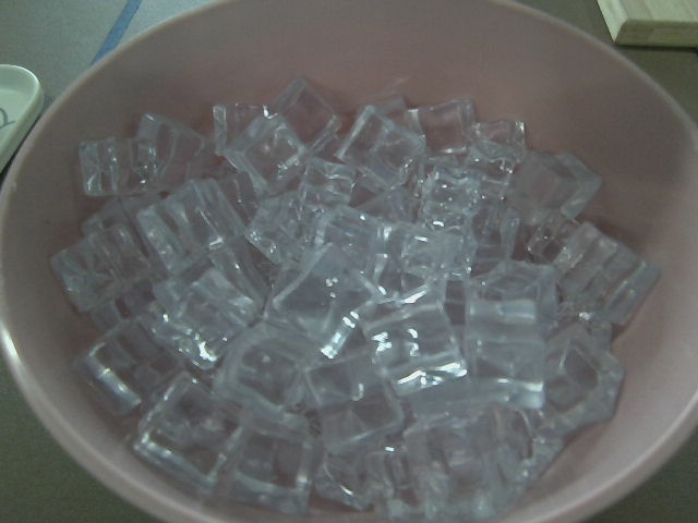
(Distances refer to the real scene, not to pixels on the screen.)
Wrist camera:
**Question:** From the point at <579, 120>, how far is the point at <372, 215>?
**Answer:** The point at <372, 215> lies at a distance from the point at <579, 120> of about 8.7 cm.

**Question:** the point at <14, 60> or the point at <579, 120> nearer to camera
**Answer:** Of the two, the point at <14, 60> and the point at <579, 120>, the one nearest the camera is the point at <579, 120>.

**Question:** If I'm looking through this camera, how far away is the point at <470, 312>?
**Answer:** The camera sees the point at <470, 312> at a depth of 15.2 cm.

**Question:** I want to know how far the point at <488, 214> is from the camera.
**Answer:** The camera is separated from the point at <488, 214> by 19.1 cm.

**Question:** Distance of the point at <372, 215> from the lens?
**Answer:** Looking through the camera, the point at <372, 215> is about 18.9 cm away.

